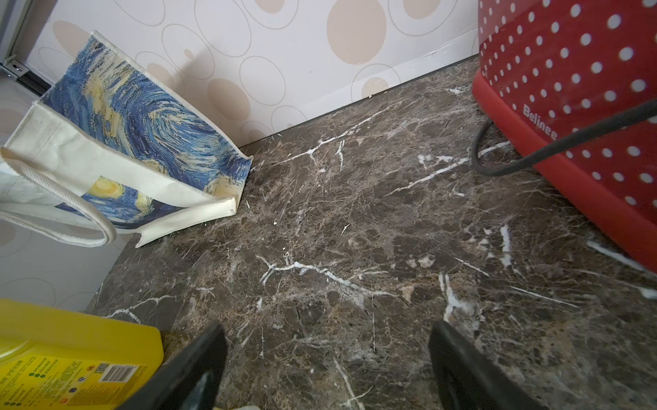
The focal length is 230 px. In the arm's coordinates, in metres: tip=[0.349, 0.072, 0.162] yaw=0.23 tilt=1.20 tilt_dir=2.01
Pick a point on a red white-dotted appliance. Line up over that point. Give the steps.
Red white-dotted appliance: at (569, 54)
Where the gripper would land: (411, 373)
Offset right in the picture ≈ 0.161 m
Offset up in the picture ≈ 0.146 m
Picture right, in the arm's axes = (cos(yaw), sin(yaw)) = (cos(0.23), sin(0.23)) = (0.974, 0.228)
Picture up, in the arm's axes = (-sin(yaw), cos(yaw)) = (-0.228, 0.974)
Move = offset right * picture right + offset up * picture up = 0.161 * (0.974, 0.228) + 0.146 * (-0.228, 0.974) = (0.124, 0.179) m
New position = tip + move = (0.349, 0.072) + (0.124, 0.179) = (0.473, 0.251) m
Distance to move = sqrt(0.124^2 + 0.179^2) = 0.218 m
Lined up before the move (within 0.02 m)? 0.218 >= 0.02, so no
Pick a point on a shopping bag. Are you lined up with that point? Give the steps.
Shopping bag: at (117, 161)
Where the gripper would land: (411, 373)
Offset right in the picture ≈ -0.311 m
Offset up in the picture ≈ 0.223 m
Picture right, in the arm's axes = (cos(yaw), sin(yaw)) = (cos(0.23), sin(0.23)) = (0.974, 0.228)
Picture up, in the arm's axes = (-sin(yaw), cos(yaw)) = (-0.228, 0.974)
Move = offset right * picture right + offset up * picture up = -0.311 * (0.974, 0.228) + 0.223 * (-0.228, 0.974) = (-0.354, 0.146) m
New position = tip + move = (0.349, 0.072) + (-0.354, 0.146) = (-0.005, 0.218) m
Distance to move = sqrt((-0.354)^2 + 0.146^2) = 0.383 m
Lined up (within 0.02 m)? 0.383 >= 0.02, so no
